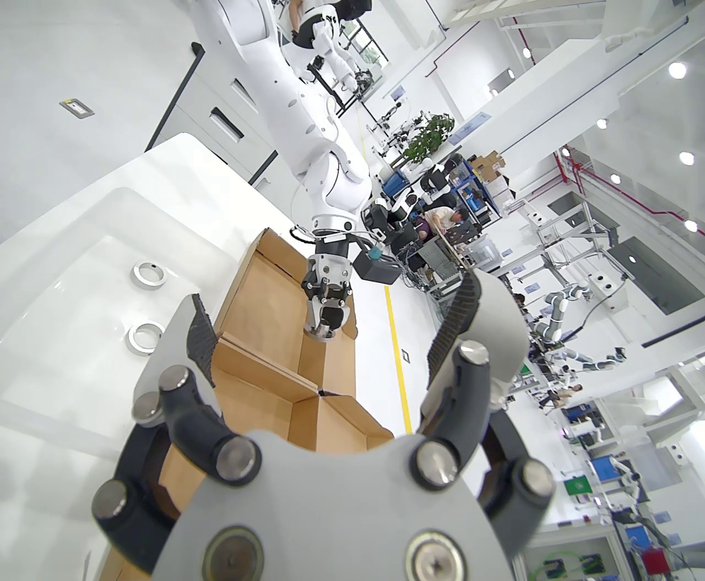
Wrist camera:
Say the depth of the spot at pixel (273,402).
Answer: 0.471 meters
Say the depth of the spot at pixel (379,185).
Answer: 4.908 meters
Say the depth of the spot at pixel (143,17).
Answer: 2.480 meters
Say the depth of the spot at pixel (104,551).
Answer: 0.234 meters
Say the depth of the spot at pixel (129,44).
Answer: 2.117 meters
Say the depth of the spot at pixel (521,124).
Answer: 4.076 meters
